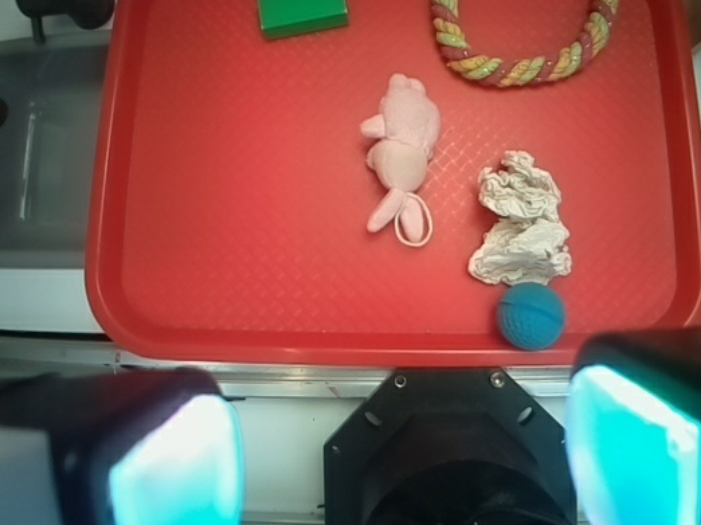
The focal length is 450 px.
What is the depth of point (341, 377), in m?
0.282
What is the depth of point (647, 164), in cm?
30.5
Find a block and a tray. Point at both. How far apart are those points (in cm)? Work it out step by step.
Block: pixel (301, 7), depth ≈ 30.1 cm
Tray: pixel (203, 227), depth ≈ 29.1 cm
Offset in the image plane ≈ 16.4 cm
Depth offset = 30.1 - 29.1 = 1.0 cm
Straight-line distance = √(offset in the image plane² + depth offset²) = √(16.4² + 1.0²) = 16.4 cm
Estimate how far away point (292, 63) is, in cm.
30.5
